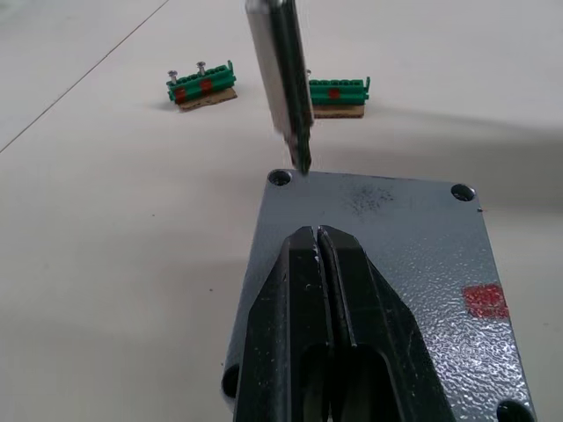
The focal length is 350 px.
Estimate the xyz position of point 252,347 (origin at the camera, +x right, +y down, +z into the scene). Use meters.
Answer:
(-0.005, 0.024, 0.061)

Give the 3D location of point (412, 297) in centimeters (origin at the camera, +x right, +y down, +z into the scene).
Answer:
(3.6, 2.4, 9.4)

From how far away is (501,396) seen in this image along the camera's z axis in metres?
0.081

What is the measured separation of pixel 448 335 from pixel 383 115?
0.168 m

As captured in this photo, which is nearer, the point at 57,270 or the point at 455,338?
the point at 455,338

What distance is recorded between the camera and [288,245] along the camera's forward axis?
0.087 m

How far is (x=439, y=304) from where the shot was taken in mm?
93

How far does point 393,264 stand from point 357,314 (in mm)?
42

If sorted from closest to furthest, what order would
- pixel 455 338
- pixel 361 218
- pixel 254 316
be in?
pixel 254 316, pixel 455 338, pixel 361 218

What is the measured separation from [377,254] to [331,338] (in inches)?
1.88

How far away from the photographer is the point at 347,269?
76mm

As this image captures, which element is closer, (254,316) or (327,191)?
(254,316)

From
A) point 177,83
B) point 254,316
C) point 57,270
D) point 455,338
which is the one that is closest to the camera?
point 254,316

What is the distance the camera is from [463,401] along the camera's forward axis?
80 mm

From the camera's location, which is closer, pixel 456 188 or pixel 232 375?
pixel 232 375

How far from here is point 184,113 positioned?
242 mm

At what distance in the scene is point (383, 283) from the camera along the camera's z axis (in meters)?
0.078

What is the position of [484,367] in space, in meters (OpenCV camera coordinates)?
(0.050, 0.039, 0.085)

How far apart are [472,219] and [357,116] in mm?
132

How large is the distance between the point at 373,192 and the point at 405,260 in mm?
27

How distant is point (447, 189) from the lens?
0.118 meters

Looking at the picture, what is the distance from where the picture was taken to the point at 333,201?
0.117 m

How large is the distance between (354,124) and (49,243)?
0.188 m
